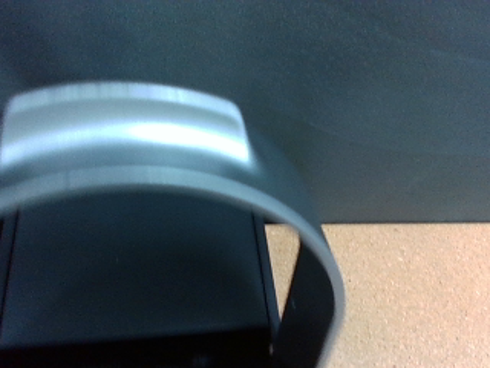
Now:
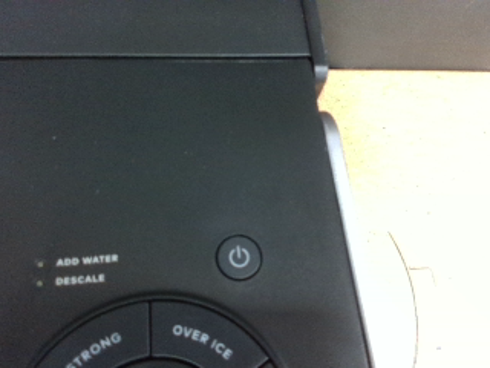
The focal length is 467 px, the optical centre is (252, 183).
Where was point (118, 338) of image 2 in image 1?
out of view
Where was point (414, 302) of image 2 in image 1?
out of view
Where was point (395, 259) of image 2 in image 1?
out of view
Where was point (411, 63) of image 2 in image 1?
[370, 219]
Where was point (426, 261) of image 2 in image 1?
out of view
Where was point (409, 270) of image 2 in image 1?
out of view
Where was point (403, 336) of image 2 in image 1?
out of view
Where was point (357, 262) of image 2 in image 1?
out of view
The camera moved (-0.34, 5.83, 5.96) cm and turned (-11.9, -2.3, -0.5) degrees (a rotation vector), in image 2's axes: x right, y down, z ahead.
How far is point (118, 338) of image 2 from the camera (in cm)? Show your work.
Same point in image 1: out of view, so can't triangulate
Depth ≈ 11.3 cm
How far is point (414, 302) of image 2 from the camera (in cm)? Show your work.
Same point in image 1: out of view, so can't triangulate
Depth ≈ 44.3 cm
